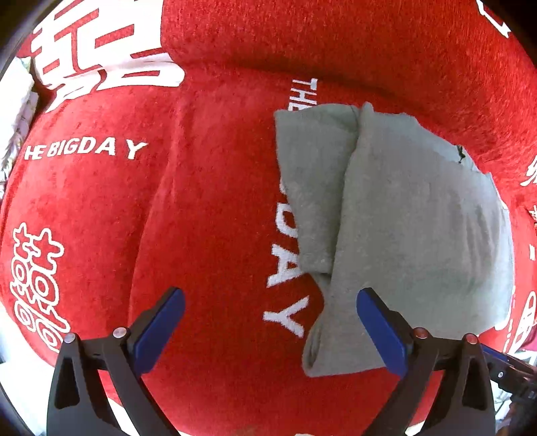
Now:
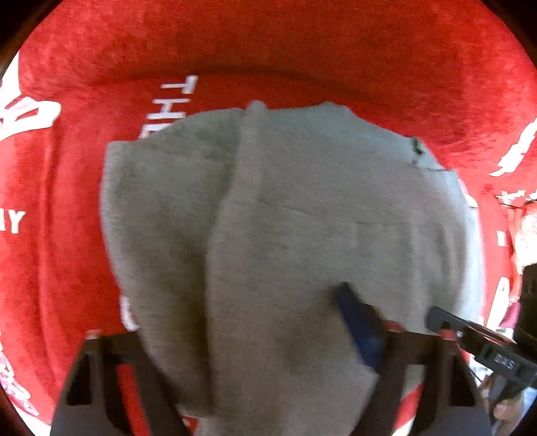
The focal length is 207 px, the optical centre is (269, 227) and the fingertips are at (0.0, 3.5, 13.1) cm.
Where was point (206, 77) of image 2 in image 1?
[324, 82]
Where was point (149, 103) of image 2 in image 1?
[288, 90]
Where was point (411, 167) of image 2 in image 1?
[458, 165]
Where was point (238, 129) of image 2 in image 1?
[357, 117]
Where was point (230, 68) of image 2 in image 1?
[338, 78]
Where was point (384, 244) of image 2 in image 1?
[444, 207]
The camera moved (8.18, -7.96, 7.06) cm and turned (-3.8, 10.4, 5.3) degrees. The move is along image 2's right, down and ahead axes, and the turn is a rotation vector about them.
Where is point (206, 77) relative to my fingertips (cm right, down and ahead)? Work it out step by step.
In image 1: (324, 82)
Lens distortion: too large to triangulate
Estimated depth: about 16.5 cm
Right of the camera: about -6.4 cm
Down from the camera: about -15.3 cm
Offset = (right, down, depth) - fingertips = (-6.4, -15.3, 16.5) - (0.0, 3.5, 13.1) = (-6.4, -18.8, 3.4) cm
Between the fingers? no
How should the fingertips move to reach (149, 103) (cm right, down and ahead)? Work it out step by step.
In image 1: (288, 90)
Lens distortion: too large to triangulate
Estimated depth: about 14.9 cm
Right of the camera: about -11.6 cm
Down from the camera: about -11.9 cm
Offset = (right, down, depth) - fingertips = (-11.6, -11.9, 14.9) - (0.0, 3.5, 13.1) = (-11.6, -15.4, 1.8) cm
Between the fingers? no
